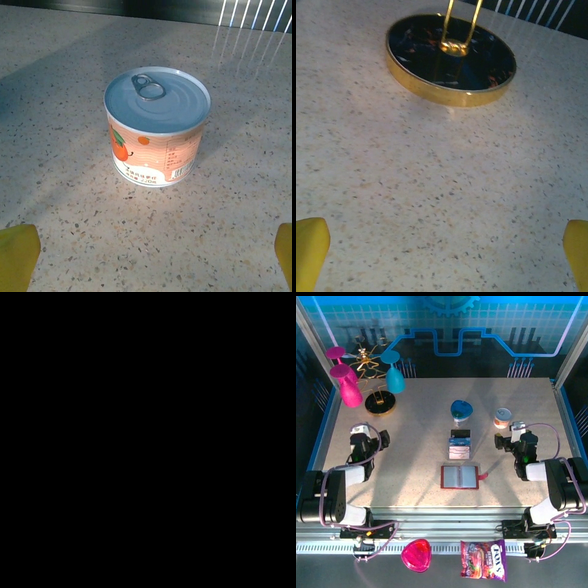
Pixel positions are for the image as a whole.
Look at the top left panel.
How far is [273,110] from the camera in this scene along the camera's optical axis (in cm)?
25.5

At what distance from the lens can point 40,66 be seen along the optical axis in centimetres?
30.1

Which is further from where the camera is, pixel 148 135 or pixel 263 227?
pixel 263 227

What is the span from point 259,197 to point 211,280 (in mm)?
76

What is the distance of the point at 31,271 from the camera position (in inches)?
3.57

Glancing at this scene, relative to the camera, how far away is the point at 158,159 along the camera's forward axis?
16.1cm

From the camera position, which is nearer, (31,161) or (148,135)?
(148,135)

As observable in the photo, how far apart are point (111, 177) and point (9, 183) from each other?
80mm

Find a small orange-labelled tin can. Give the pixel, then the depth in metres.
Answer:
[157,126], 0.148 metres

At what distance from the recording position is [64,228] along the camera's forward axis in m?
0.167

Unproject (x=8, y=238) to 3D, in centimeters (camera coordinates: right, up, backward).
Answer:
(-4.6, -3.0, -7.9)

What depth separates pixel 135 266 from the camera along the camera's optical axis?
15.1cm

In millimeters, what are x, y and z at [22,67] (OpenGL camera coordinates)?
(-153, 98, -300)

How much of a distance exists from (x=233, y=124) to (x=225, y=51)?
0.498 feet

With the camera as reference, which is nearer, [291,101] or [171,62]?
[291,101]

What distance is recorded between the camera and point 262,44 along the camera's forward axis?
35.6 centimetres

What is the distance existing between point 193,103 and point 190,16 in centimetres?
30.2

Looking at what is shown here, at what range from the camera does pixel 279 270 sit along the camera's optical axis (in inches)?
5.89
